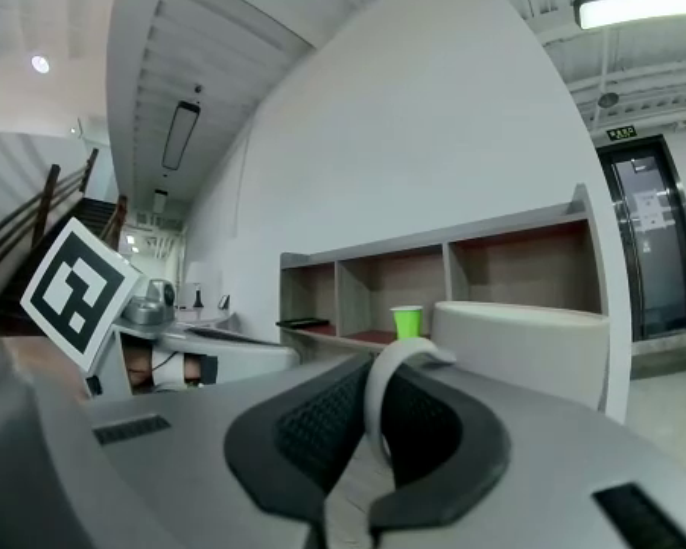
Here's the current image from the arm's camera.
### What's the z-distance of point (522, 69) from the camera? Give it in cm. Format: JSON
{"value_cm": 34.0}

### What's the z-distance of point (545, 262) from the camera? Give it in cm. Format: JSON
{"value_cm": 35.8}

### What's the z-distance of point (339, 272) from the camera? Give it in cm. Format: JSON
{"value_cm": 62.1}

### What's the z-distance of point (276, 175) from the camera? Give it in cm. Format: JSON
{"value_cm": 124.2}

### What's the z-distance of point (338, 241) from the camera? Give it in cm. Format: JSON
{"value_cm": 81.2}

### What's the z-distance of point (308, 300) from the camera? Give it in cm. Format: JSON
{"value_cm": 89.2}

